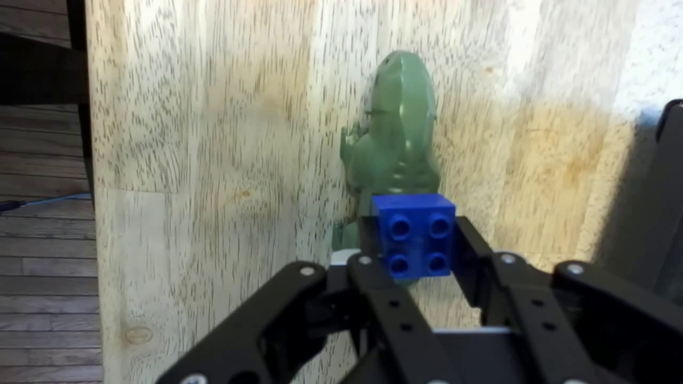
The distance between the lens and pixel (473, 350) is 0.090 metres.
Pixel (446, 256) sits 0.162 metres from the camera.
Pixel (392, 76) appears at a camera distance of 0.179 metres.
